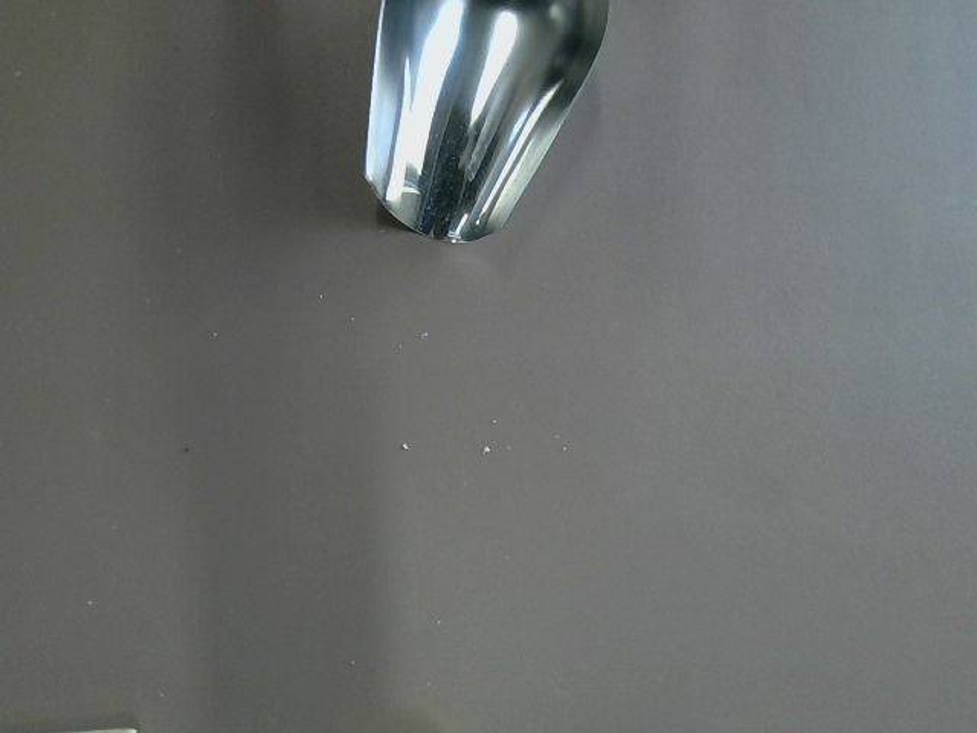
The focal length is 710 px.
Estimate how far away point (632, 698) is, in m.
0.348
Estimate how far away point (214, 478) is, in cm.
34.8
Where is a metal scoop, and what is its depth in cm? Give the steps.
Location: (477, 77)
Opposite edges: (372, 107), (562, 123)
Apparent size = √((562 − 372)² + (123 − 107)²) = 191 px
True size ≈ 8.7 cm
Depth = focal length × true size / apparent size = 710 × 8.7 / 191 = 32.3 cm
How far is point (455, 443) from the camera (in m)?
0.347
